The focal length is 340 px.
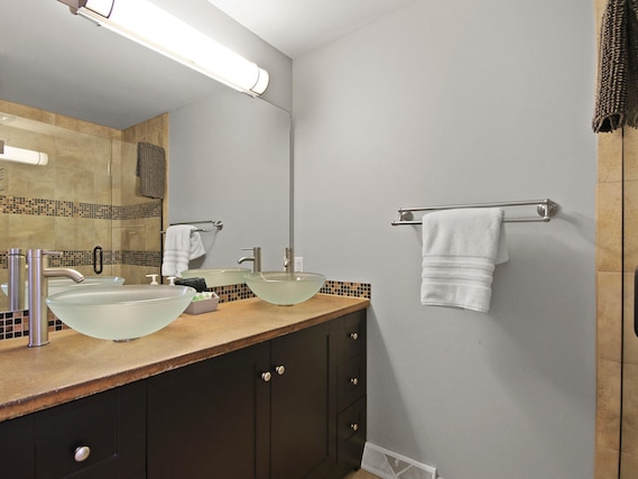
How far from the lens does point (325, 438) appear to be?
1.47 meters

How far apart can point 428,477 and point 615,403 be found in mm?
806

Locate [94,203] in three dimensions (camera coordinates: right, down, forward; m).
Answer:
(-0.83, -0.13, 1.26)

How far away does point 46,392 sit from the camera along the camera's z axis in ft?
2.28

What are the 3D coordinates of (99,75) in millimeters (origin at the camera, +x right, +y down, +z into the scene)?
(-822, -612, 1279)

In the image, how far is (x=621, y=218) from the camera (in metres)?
1.15

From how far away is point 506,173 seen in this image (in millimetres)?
1393

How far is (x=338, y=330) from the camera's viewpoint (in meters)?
1.56

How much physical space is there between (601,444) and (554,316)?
44 centimetres

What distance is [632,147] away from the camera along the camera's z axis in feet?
3.56

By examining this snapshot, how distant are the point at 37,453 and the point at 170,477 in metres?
0.34

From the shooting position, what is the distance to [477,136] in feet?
4.78

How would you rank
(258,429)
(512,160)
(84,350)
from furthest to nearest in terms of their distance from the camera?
(512,160) → (258,429) → (84,350)

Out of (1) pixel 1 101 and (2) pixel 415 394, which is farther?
(2) pixel 415 394

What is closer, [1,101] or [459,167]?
[1,101]

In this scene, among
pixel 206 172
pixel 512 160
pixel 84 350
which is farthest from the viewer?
pixel 206 172

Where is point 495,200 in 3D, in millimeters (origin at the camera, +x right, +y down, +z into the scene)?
(719, -160, 1416)

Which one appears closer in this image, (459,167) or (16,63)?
(16,63)

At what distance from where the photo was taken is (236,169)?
1.80m

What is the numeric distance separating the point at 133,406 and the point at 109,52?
4.12 feet

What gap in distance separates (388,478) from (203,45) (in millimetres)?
2128

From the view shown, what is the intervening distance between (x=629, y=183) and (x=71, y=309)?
1.64m

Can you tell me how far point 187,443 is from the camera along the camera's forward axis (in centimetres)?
95
